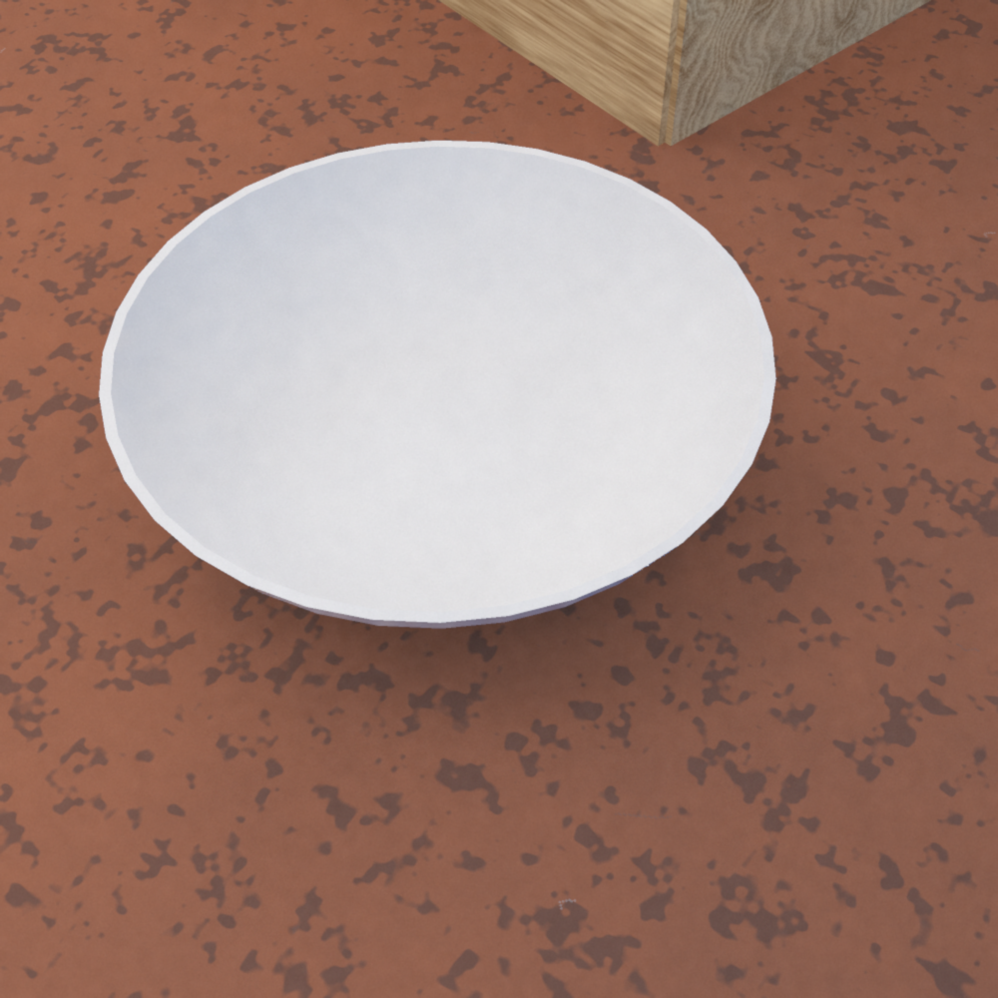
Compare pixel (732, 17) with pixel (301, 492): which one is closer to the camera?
pixel (301, 492)

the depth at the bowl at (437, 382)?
0.421 meters

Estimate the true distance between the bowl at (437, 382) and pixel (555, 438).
0.042 meters

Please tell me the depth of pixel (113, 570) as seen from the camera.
0.382 meters

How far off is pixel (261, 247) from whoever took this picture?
0.424 meters

